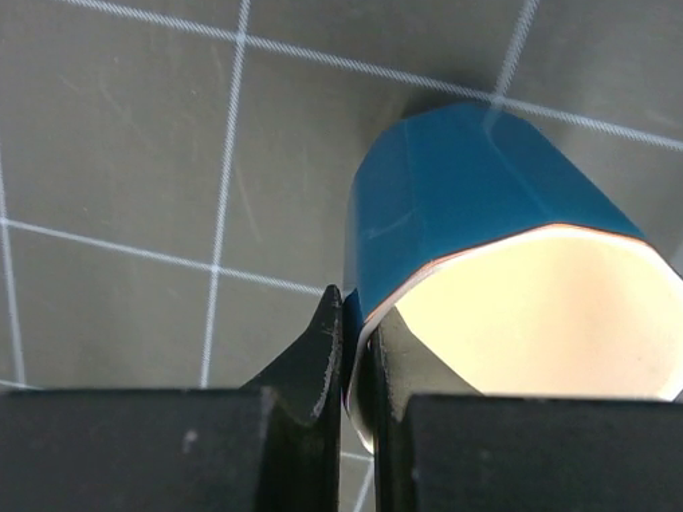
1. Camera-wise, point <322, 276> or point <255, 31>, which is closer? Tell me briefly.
Looking at point <322, 276> and point <255, 31>, what sits nearer the lens is point <255, 31>.
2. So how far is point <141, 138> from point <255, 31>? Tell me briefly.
As the crow flies, point <141, 138> to point <255, 31> is 7.0cm.
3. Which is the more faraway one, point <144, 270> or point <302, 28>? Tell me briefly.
Checking point <144, 270> against point <302, 28>, the farther from the camera turns out to be point <144, 270>.
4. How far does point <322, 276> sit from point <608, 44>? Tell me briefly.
Going straight from point <608, 44> to point <322, 276> covers 15.6cm.
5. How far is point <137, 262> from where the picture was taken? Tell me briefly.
The z-distance from the camera to point <137, 262> is 26.2cm.
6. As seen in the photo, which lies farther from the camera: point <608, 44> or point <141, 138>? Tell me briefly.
Between point <608, 44> and point <141, 138>, the more distant from the lens is point <141, 138>.
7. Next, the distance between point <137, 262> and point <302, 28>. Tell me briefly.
The distance from point <137, 262> to point <302, 28> is 13.8cm.
